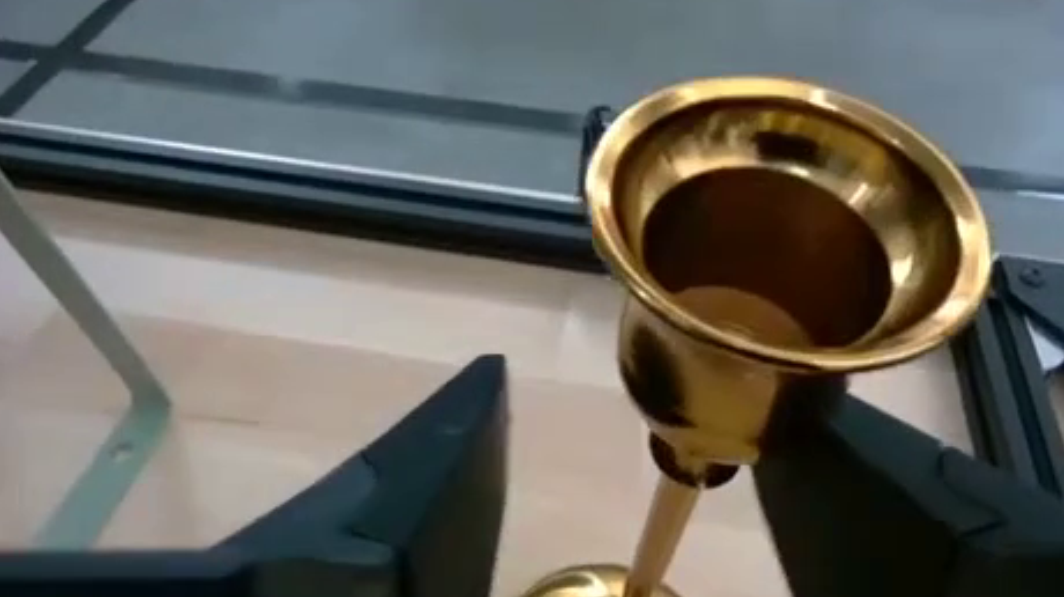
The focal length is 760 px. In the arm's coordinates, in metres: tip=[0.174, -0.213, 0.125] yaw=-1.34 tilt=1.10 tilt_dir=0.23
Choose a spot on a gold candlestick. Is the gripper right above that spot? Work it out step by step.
Gold candlestick: at (787, 220)
Where the gripper would land: (643, 393)
Gap right in the picture ~ 0.012 m
Gap up in the picture ~ -0.006 m (as if seen from straight overhead; perspective puts the point's pixel above the landing spot)
Picture right, in the arm's axes = (cos(yaw), sin(yaw)) = (cos(-1.34), sin(-1.34)) = (0.229, -0.973)
Picture up, in the arm's axes = (-sin(yaw), cos(yaw)) = (0.973, 0.229)
Move = gap right * picture right + gap up * picture up = 0.012 * (0.229, -0.973) + (-0.006) * (0.973, 0.229) = (-0.003, -0.013) m
New position = tip + move = (0.174, -0.213) + (-0.003, -0.013) = (0.171, -0.226) m
Length of the move = sqrt((-0.003)**2 + (-0.013)**2) = 0.013 m
Lined up (within 0.02 m)? 0.013 < 0.02, so yes
